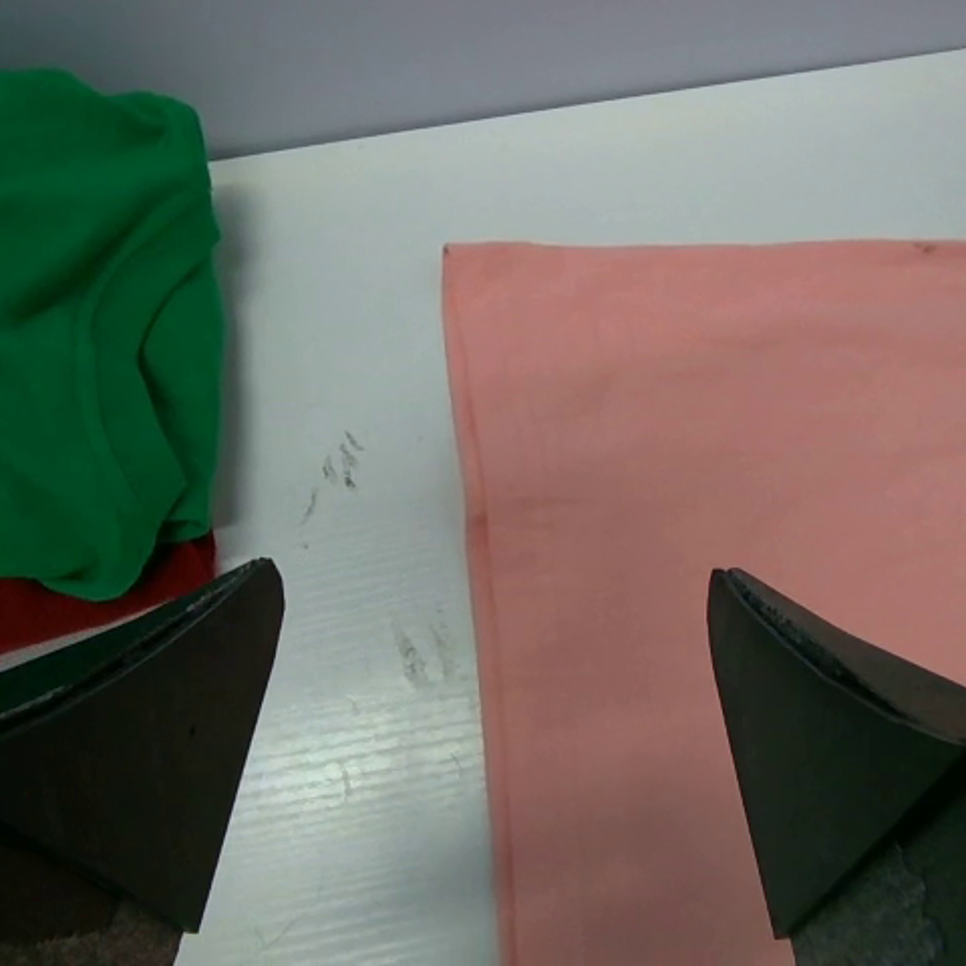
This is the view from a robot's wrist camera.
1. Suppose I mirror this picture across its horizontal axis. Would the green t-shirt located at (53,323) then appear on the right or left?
left
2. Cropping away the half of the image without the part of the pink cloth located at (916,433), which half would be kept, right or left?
right
